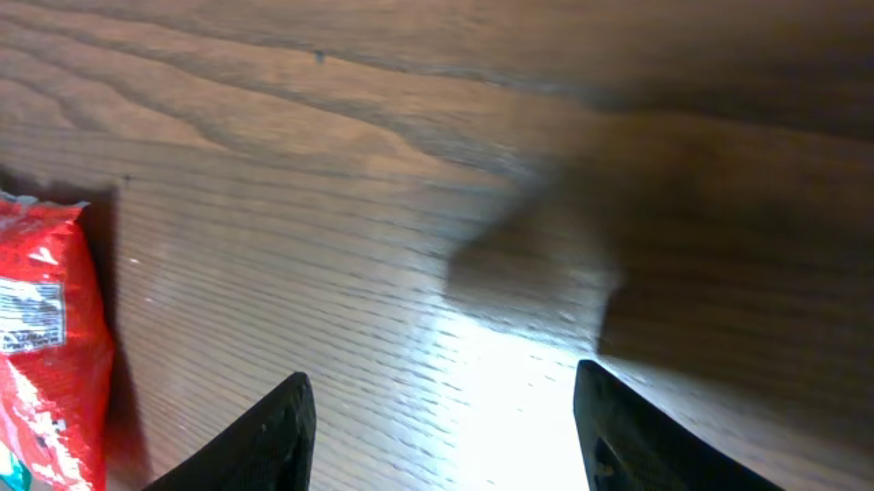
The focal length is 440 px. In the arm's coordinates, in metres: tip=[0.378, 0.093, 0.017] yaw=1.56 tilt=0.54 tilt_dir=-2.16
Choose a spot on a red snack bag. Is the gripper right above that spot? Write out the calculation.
Red snack bag: at (56, 343)
Spot straight below the gripper: (479, 359)
Gap right in the image ≈ -0.183 m
Gap up in the image ≈ -0.022 m (as if seen from straight overhead; perspective puts the point's pixel above the landing spot)
Image right, in the arm's axes = (cos(yaw), sin(yaw)) = (cos(1.56), sin(1.56)) = (0.011, 1.000)
Image up, in the arm's axes = (-sin(yaw), cos(yaw)) = (-1.000, 0.011)
Move = gap right · image right + gap up · image up = -0.183 · (0.011, 1.000) + (-0.022) · (-1.000, 0.011) = (0.020, -0.183) m
Target = tip + move = (0.378, 0.093) + (0.020, -0.183) = (0.398, -0.090) m
Length of the move = √(0.020² + (-0.183)²) = 0.184 m
Lined up (within 0.02 m)? 0.184 ≥ 0.02, so no
